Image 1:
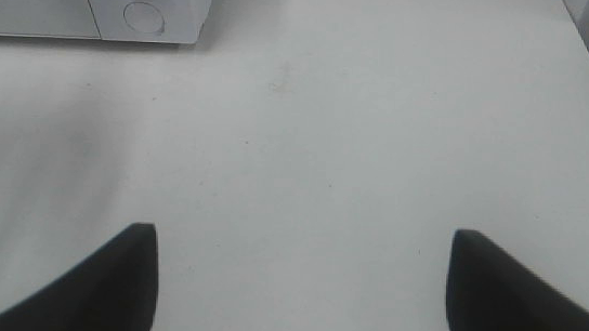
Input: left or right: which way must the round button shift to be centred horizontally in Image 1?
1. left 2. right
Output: 2.
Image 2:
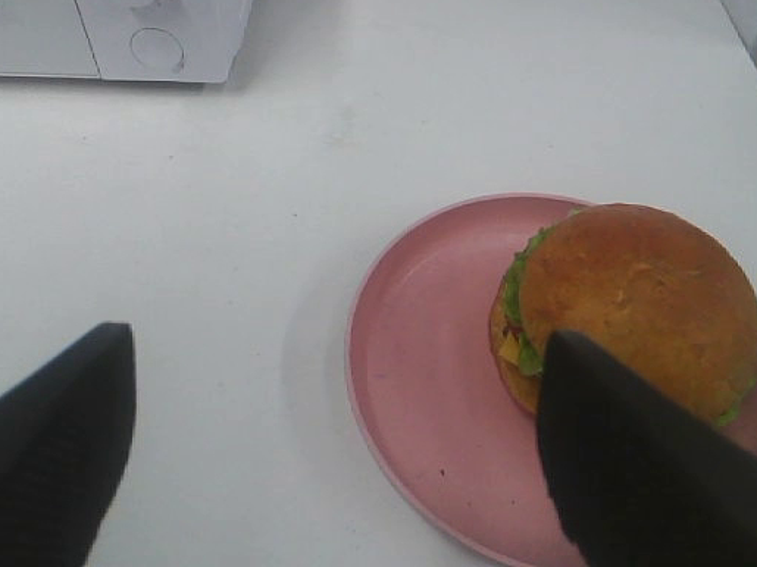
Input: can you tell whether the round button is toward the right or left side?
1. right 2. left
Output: 2.
